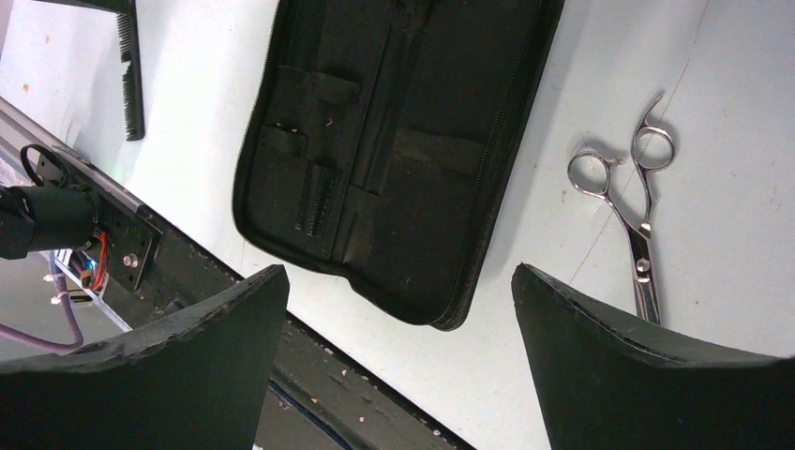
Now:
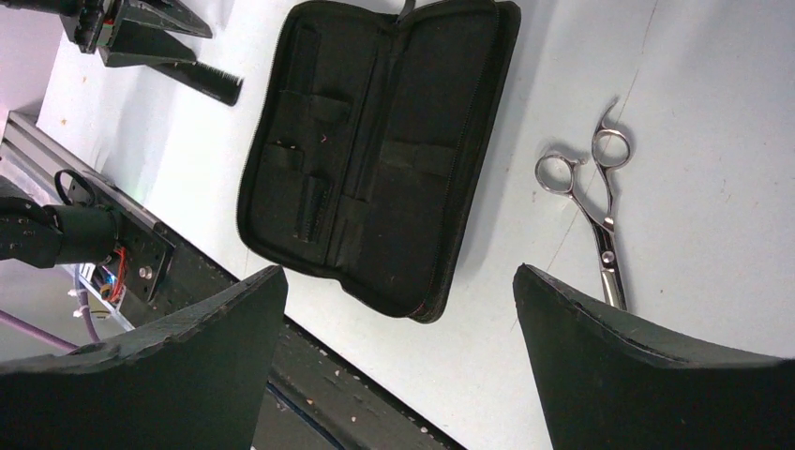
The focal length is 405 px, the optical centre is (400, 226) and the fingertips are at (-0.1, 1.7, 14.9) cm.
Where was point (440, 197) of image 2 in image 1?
[466, 196]
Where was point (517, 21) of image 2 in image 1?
[562, 0]
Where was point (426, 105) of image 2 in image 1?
[448, 91]
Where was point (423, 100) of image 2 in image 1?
[445, 85]
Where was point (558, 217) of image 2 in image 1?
[589, 220]
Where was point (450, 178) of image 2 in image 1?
[480, 176]
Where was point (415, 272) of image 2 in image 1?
[435, 276]
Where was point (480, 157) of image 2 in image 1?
[512, 154]
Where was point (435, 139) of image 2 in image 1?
[458, 130]
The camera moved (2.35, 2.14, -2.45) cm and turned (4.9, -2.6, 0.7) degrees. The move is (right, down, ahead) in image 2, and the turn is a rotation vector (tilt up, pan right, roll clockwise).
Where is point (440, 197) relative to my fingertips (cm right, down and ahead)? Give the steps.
In image 1: (466, 196)
Lens distortion: small
Corrected for the turn = (466, 196) rotated by (-4.9, 2.6, -0.7) degrees = (485, 230)
Shift in x = 485 - 440 = 45 px
Pixels from centre = 485 - 400 = 85 px
Depth = (focal length * move right - pixels from centre * move ahead) / shift = (405 * 2.35 - 85 * (-2.45)) / 45 = (951.75 - (-208.25)) / 45 = 1160 / 45 = 25.8 cm
Right of the camera = (x - centre x) * depth / focal length = (440 - 400) * 25.8 / 405 = 2.5 cm
Down from the camera = (y - centre y) * depth / focal length = (197 - 226) * 25.8 / 405 = -1.8 cm
Offset = (right, down, depth) - fingertips = (2.5, -1.8, 25.8) - (-0.1, 1.7, 14.9) = (2.6, -3.5, 10.9) cm
Is that point where the fingertips would close? no
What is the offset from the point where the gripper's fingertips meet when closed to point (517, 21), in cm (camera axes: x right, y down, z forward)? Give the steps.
In image 1: (562, 0)
Lens distortion: small
Corrected for the turn = (562, 0) rotated by (-4.9, 2.6, -0.7) degrees = (574, 38)
Shift in x = 574 - 517 = 57 px
Pixels from centre = 574 - 400 = 174 px
Depth = (focal length * move right - pixels from centre * move ahead) / shift = (405 * 2.35 - 174 * (-2.45)) / 57 = (951.75 - (-426.3)) / 57 = 1378.05 / 57 = 24.2 cm
Right of the camera ≈ 7.1 cm
Down from the camera ≈ -12.4 cm
Offset = (right, down, depth) - fingertips = (7.1, -12.4, 24.2) - (-0.1, 1.7, 14.9) = (7.2, -14.1, 9.3) cm
Is that point where the fingertips would close? no
